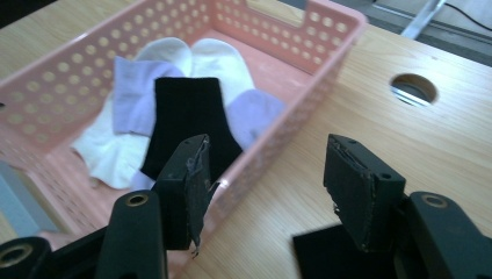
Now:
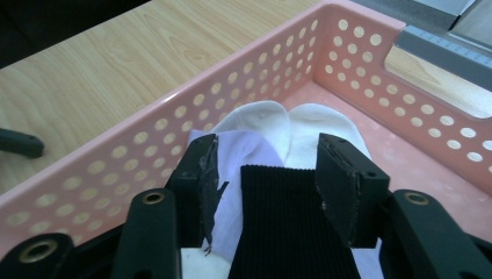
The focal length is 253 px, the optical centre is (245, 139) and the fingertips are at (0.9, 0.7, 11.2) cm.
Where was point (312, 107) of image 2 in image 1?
[207, 41]
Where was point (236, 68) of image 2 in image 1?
[139, 11]
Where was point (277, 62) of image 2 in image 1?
[174, 10]
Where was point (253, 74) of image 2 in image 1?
[156, 18]
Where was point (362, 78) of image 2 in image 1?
[239, 18]
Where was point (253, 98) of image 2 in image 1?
[161, 37]
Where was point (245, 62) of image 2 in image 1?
[145, 7]
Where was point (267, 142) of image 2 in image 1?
[176, 68]
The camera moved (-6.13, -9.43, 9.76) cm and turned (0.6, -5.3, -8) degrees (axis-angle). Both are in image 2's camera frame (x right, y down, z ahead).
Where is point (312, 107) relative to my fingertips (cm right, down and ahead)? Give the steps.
Match in image 1: (207, 41)
Lens distortion: small
With the camera's turn undone = (207, 41) rotated by (-0.6, 5.3, 8) degrees = (244, 42)
Parallax in x = 244 - 312 = -68 px
Pixels from centre = 244 - 245 = -1 px
Depth = (focal length * move right - pixels from centre * move ahead) / parallax = (253 * (-6.13) - (-1) * 9.76) / (-68) = (-1550.89 - (-9.76)) / (-68) = -1541.13 / (-68) = 22.7 cm
Right of the camera = (x - centre x) * depth / focal length = (312 - 245) * 22.7 / 253 = 6.0 cm
Down from the camera = (y - centre y) * depth / focal length = (107 - 139) * 22.7 / 253 = -2.9 cm
From the fingertips = (right, down, depth) - fingertips = (6.0, -2.9, 22.7) - (0.9, 0.7, 11.2) = (5.1, -3.6, 11.5) cm
Is that point where the fingertips would close? no
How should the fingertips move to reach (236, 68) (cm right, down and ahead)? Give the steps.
Match in image 1: (139, 11)
Lens distortion: small
With the camera's turn undone = (139, 11) rotated by (-0.6, 5.3, 8) degrees = (184, 7)
Parallax in y = 7 - 68 = -61 px
Pixels from centre = 7 - 139 = -132 px
Depth = (focal length * move down - pixels from centre * move ahead) / parallax = (253 * (-9.43) - (-132) * 9.76) / (-61) = (-2385.79 - (-1288.32)) / (-61) = -1097.47 / (-61) = 18.0 cm
Right of the camera = (x - centre x) * depth / focal length = (236 - 245) * 18.0 / 253 = -0.6 cm
Down from the camera = (y - centre y) * depth / focal length = (68 - 139) * 18.0 / 253 = -5.1 cm
From the fingertips = (right, down, depth) - fingertips = (-0.6, -5.1, 18.0) - (0.9, 0.7, 11.2) = (-1.5, -5.8, 6.8) cm
Is that point where the fingertips would close? no
